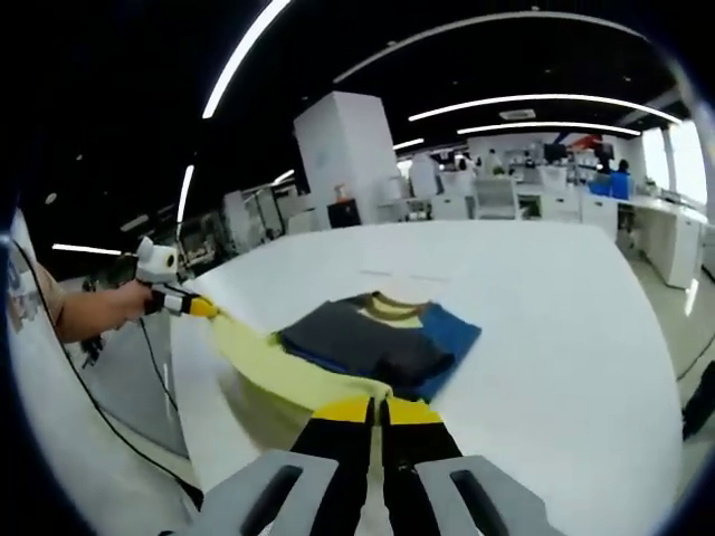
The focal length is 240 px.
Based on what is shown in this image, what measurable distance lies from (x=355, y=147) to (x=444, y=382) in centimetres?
311.8

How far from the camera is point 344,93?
7.916 ft

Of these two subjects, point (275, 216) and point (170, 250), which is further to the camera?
point (275, 216)

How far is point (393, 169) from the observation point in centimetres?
321.6

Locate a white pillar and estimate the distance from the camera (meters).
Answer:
(346, 156), 2.678 meters

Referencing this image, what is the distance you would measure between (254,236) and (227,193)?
126.9cm

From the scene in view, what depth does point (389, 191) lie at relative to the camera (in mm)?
2700

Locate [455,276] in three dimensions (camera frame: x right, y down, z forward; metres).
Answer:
(0.187, -0.022, 0.495)

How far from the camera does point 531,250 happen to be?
517 millimetres

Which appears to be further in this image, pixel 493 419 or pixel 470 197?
pixel 470 197

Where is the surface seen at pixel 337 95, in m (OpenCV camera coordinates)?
(-0.419, -2.522, 2.358)

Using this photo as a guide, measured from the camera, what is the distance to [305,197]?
137.59 inches

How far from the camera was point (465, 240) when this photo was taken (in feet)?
2.323

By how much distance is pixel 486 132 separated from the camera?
4827mm

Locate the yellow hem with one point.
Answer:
(274, 363)

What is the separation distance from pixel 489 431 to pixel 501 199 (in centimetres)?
219.6

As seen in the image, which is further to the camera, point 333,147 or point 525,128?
point 525,128

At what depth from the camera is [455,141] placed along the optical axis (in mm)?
5143

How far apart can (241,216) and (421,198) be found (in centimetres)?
438.2
